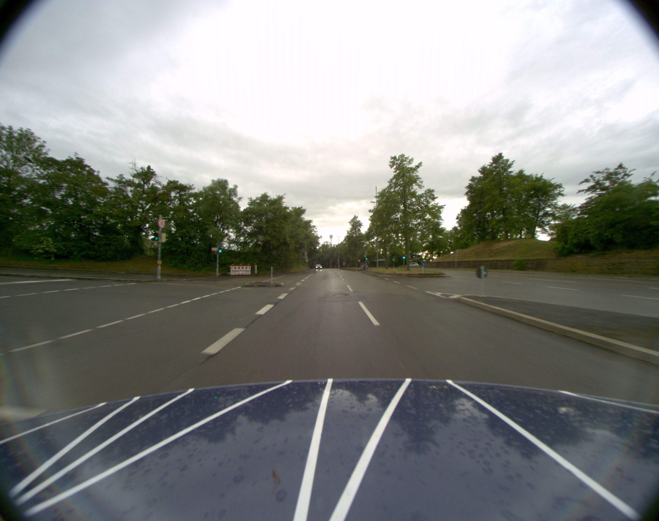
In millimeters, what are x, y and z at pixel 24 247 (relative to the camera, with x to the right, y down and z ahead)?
(-26396, -1380, 19961)

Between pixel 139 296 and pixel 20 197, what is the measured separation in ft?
86.9

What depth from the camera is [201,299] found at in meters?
9.54

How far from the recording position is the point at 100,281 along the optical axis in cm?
1261

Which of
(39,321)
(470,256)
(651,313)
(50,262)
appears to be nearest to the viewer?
(39,321)

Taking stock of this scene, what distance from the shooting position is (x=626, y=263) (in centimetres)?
1649

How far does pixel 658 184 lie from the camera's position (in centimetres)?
1771

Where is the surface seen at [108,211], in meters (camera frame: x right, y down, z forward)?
(-19.79, -4.64, 20.64)

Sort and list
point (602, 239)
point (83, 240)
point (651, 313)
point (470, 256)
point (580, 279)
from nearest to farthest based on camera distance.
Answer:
point (651, 313)
point (580, 279)
point (602, 239)
point (83, 240)
point (470, 256)

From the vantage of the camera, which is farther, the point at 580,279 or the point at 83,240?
the point at 83,240

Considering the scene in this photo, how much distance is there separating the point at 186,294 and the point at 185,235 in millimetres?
16770

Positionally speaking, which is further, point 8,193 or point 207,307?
point 8,193

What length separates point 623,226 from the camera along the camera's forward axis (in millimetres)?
17017

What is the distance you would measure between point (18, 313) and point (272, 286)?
30.6 ft

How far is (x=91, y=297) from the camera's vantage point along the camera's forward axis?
28.3 ft

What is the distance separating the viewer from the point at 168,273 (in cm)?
2307

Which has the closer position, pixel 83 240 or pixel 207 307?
pixel 207 307

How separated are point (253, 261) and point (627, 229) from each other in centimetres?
3292

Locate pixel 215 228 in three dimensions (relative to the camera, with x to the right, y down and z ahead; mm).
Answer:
(-12212, -3707, 24588)

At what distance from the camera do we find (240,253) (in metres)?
30.2

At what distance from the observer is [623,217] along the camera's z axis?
1694 cm

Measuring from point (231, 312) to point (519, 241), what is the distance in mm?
39306

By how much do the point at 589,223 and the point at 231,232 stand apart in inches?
1331
